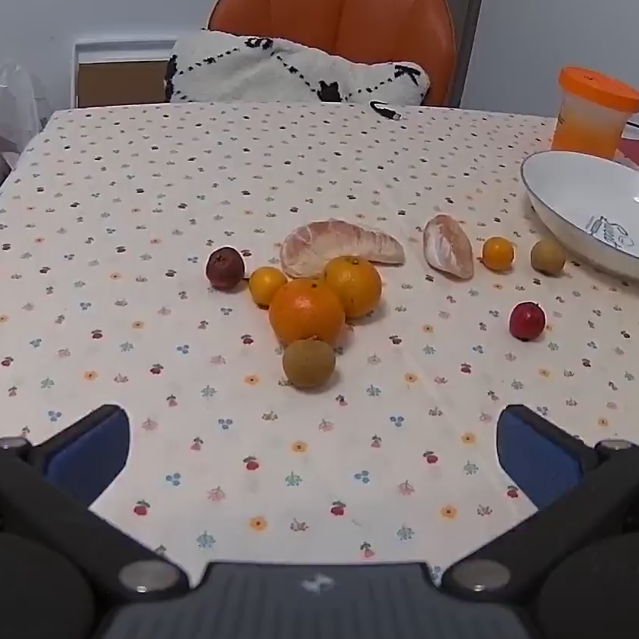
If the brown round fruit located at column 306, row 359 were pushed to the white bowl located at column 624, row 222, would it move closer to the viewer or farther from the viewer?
farther

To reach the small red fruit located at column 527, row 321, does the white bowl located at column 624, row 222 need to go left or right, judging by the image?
left

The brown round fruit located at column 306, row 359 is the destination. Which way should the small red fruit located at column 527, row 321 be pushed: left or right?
left

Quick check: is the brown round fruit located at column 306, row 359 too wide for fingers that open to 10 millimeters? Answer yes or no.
yes

